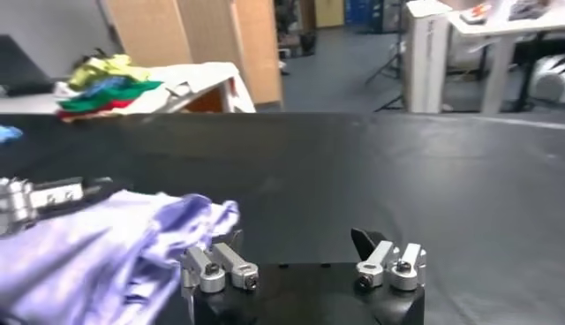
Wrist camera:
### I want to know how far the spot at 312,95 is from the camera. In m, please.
3.140 m

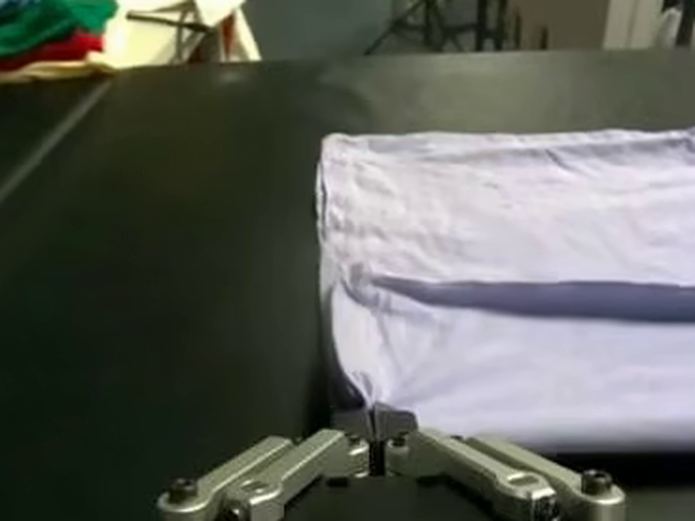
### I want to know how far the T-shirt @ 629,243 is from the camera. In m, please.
0.342 m

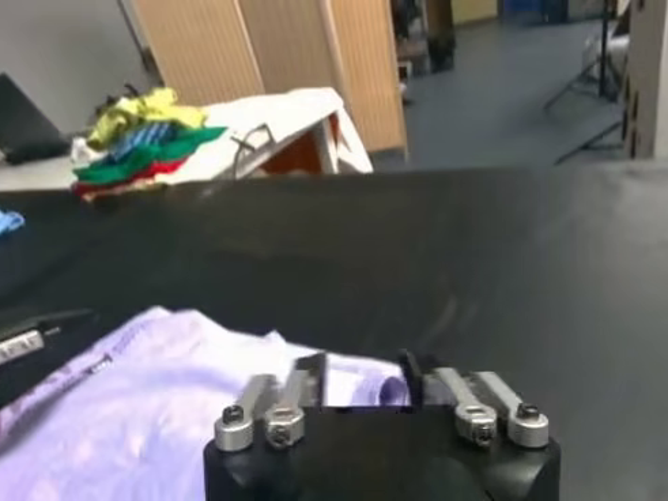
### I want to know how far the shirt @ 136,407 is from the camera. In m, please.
0.281 m

